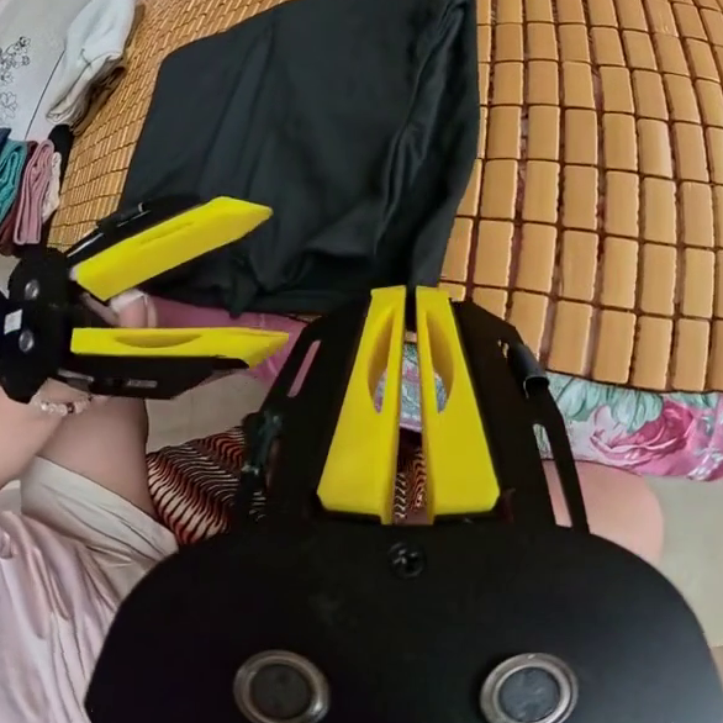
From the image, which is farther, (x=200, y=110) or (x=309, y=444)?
(x=200, y=110)

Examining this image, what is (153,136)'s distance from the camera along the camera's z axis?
37.6 centimetres

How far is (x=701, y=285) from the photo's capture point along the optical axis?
13.7cm

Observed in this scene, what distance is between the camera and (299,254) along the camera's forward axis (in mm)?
251

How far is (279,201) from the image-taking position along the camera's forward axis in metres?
0.26

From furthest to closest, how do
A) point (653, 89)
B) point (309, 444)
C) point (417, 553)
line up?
1. point (653, 89)
2. point (309, 444)
3. point (417, 553)

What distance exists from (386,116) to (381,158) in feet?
0.12

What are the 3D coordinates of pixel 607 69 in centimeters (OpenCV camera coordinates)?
(16.8, -19.3, 13.9)

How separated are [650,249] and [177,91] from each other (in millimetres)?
578

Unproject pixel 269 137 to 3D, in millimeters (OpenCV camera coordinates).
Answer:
(-92, -201, 271)

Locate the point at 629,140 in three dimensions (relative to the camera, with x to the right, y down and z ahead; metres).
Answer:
(0.169, -0.133, 0.143)

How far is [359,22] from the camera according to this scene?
21.8cm

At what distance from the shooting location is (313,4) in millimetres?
237

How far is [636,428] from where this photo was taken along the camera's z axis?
0.17 m

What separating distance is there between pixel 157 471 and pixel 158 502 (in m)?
0.05

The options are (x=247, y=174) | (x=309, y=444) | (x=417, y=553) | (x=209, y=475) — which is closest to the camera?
(x=417, y=553)

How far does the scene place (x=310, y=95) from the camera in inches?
9.66

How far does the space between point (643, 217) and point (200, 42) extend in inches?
23.39

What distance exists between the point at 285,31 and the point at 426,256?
322 mm

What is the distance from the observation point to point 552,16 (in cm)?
14.8

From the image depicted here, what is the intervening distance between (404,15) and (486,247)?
0.23 m
